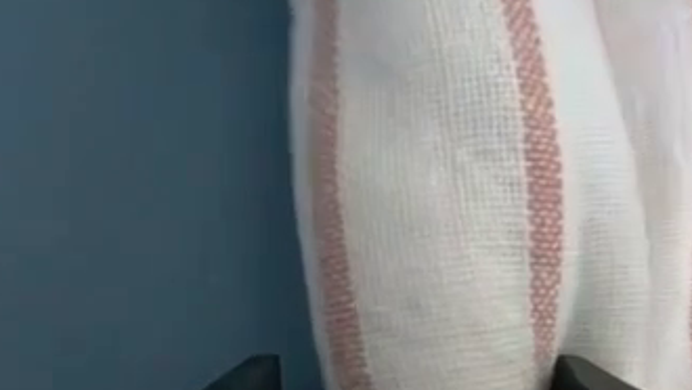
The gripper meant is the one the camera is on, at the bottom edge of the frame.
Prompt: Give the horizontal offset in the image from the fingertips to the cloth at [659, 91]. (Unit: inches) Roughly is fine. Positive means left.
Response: -2

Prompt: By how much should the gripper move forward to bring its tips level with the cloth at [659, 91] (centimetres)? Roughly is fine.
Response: 3

